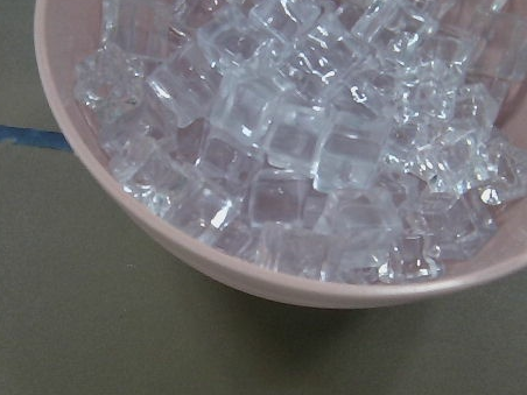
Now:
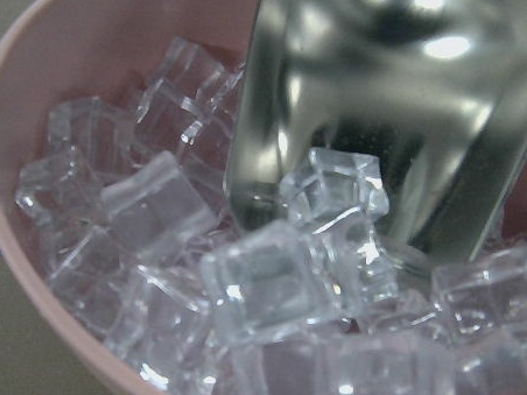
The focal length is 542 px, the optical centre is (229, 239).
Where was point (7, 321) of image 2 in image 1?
[79, 204]
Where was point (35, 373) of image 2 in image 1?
[107, 244]
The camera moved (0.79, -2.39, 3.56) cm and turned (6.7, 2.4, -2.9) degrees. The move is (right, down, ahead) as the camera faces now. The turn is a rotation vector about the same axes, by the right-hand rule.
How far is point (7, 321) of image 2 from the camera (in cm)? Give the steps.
Same point in image 1: (79, 204)
Lens distortion: small
With the camera's turn undone = (79, 204) rotated by (-6.7, -2.4, 2.9) degrees = (55, 259)
Parallax in y = 259 - 321 = -62 px
Pixels from centre = 259 - 239 = 20 px
Depth = (focal length * move down - pixels from centre * move ahead) / parallax = (542 * (-2.39) - 20 * 3.56) / (-62) = (-1295.38 - 71.2) / (-62) = -1366.58 / (-62) = 22.0 cm
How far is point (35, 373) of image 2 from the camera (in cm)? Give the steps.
Same point in image 1: (107, 244)
Lens distortion: small
With the camera's turn undone = (107, 244) rotated by (-6.7, -2.4, 2.9) degrees = (80, 301)
Parallax in y = 301 - 373 = -72 px
Pixels from centre = 301 - 239 = 62 px
Depth = (focal length * move down - pixels from centre * move ahead) / parallax = (542 * (-2.39) - 62 * 3.56) / (-72) = (-1295.38 - 220.72) / (-72) = -1516.1 / (-72) = 21.1 cm
